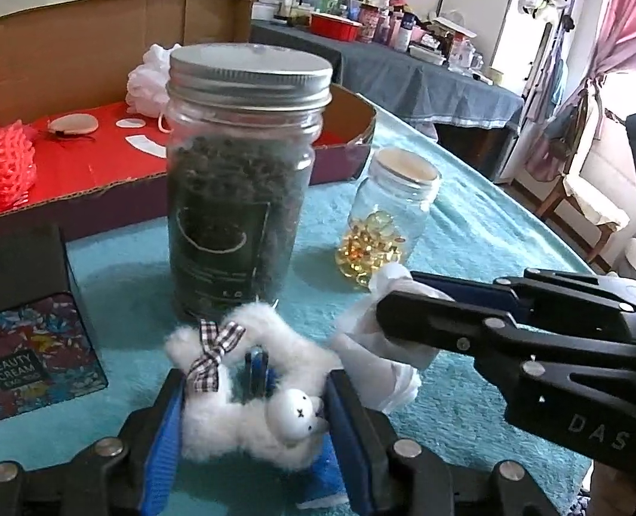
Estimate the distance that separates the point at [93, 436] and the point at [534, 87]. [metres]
It's about 2.369 m.

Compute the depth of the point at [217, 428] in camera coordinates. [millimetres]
Approximately 94 mm.

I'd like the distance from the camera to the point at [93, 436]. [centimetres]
11.6 cm or so.

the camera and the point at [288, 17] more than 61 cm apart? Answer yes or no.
Yes.

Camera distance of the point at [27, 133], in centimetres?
24.6 cm from the camera.

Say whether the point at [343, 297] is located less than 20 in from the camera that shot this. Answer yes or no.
Yes.

